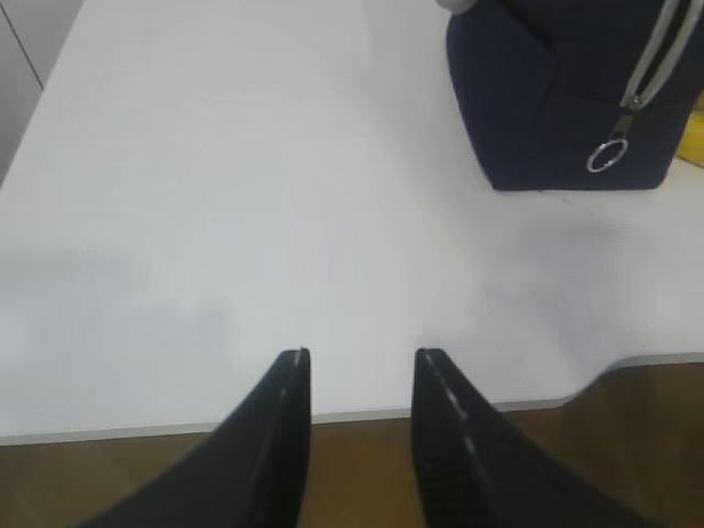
Looking at this photo, is the lunch bag at (x=550, y=109) or the surface at (x=398, y=141) farther from where the picture was taken?
Answer:
surface at (x=398, y=141)
Is the surface at (x=76, y=243) farther from the camera than the surface at (x=578, y=451)? True or false?
Answer:
true
Compare the depth of the surface at (x=66, y=380) and the surface at (x=122, y=226). Which is farther?
Answer:
surface at (x=122, y=226)
How far back from the lens is the surface at (x=617, y=62), in mm?
Answer:
307
Estimate how far from the lens the surface at (x=672, y=362) is. Report lengths in mm.
Answer:
344
Say how far the surface at (x=672, y=362) is from the lunch bag at (x=550, y=109). Report lengths in mm.
Answer:
177
What's the as-the-crow-flies distance from the surface at (x=578, y=451) to the surface at (x=76, y=243), in mm?
Answer:
336
